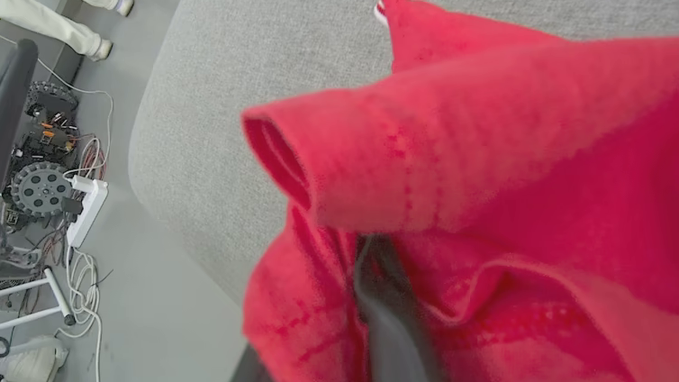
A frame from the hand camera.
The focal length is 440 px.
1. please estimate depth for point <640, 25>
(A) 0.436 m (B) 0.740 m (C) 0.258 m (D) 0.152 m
D
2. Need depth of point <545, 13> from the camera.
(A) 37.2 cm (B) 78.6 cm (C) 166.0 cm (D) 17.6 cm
D
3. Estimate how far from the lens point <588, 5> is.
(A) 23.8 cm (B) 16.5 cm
B
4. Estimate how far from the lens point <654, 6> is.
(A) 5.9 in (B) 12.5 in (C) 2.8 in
A
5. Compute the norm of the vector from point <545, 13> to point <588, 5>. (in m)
0.016 m.
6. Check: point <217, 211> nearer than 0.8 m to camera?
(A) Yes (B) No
A
